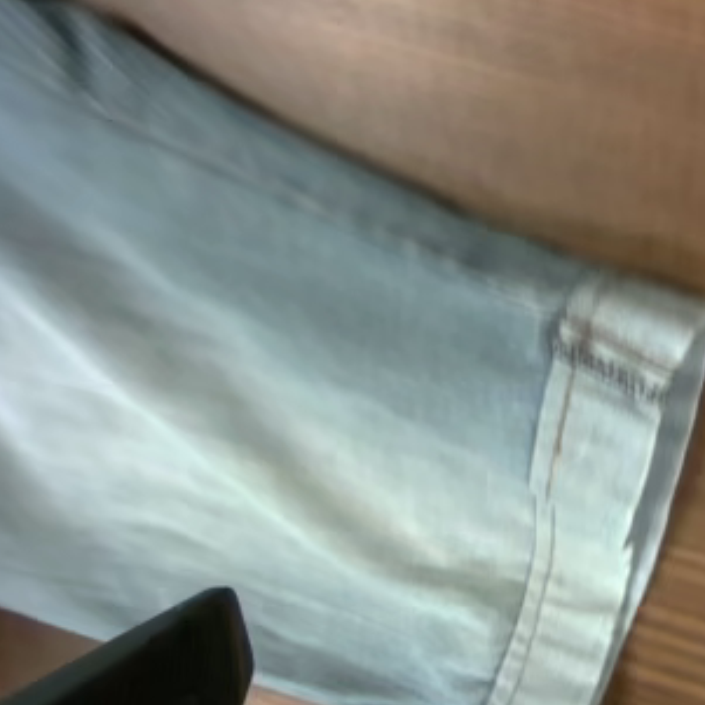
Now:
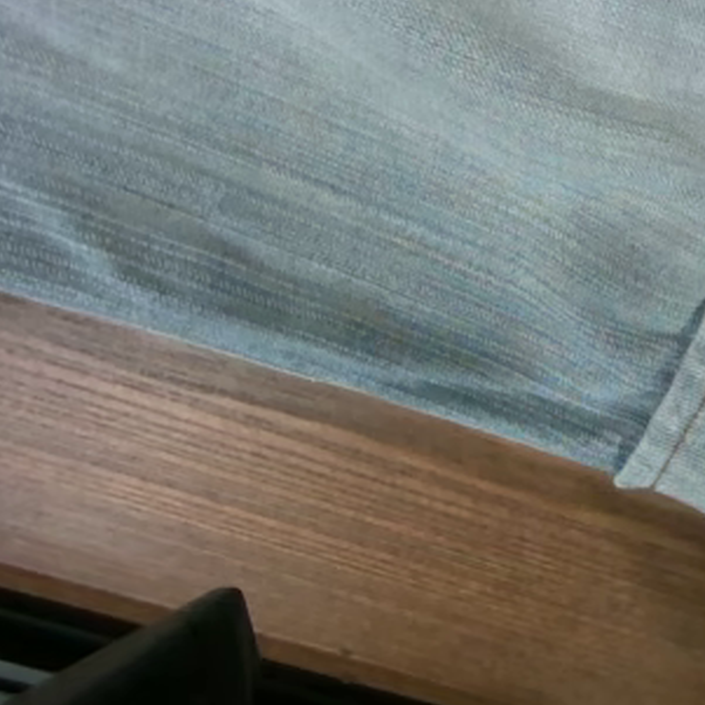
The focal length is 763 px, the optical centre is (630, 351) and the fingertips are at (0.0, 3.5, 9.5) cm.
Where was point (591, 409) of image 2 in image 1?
out of view
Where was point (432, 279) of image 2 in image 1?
[368, 647]
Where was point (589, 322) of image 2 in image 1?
[442, 673]
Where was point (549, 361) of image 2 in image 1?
[429, 690]
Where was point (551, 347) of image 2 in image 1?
[429, 684]
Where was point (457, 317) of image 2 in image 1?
[382, 666]
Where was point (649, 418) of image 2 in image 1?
out of view
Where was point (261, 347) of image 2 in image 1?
[282, 687]
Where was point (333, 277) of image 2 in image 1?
[320, 646]
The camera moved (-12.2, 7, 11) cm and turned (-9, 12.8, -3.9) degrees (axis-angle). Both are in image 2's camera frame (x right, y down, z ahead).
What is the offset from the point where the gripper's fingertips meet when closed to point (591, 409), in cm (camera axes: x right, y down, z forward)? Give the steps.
In image 1: out of view, so can't triangulate
Depth by eye: about 15.0 cm
Right of the camera = (x - centre x) * depth / focal length = (591 - 630) * 15.0 / 763 = -0.8 cm
Down from the camera = (y - centre y) * depth / focal length = (409 - 351) * 15.0 / 763 = 1.1 cm
From the fingertips = (right, down, depth) - fingertips = (-0.8, 1.1, 15.0) - (0.0, 3.5, 9.5) = (-0.8, -2.4, 5.5) cm
Between the fingers? no
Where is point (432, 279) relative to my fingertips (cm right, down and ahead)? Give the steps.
In image 1: (368, 647)
Lens distortion: small
Corrected for the turn = (368, 647) rotated by (9, -12.8, 3.9) degrees = (159, 515)
Parallax in x = 159 - 432 = -273 px
Pixels from centre = 159 - 630 = -471 px
Depth = (focal length * move right - pixels from centre * move ahead) / parallax = (763 * (-12.2) - (-471) * 11) / (-273) = (-9308.6 - (-5181)) / (-273) = -4127.6 / (-273) = 15.1 cm
Right of the camera = (x - centre x) * depth / focal length = (432 - 630) * 15.1 / 763 = -3.9 cm
Down from the camera = (y - centre y) * depth / focal length = (279 - 351) * 15.1 / 763 = -1.4 cm
From the fingertips = (right, down, depth) - fingertips = (-3.9, -1.4, 15.1) - (0.0, 3.5, 9.5) = (-3.9, -4.9, 5.6) cm
Between the fingers? no
